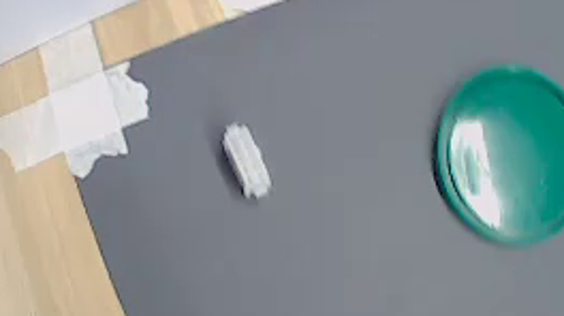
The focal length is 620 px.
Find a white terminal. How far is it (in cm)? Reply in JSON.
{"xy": [246, 163], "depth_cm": 24.8}
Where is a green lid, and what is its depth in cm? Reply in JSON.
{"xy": [515, 154], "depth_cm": 27.1}
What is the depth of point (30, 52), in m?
0.281
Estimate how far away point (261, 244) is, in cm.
25.9
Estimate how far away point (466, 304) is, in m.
0.253
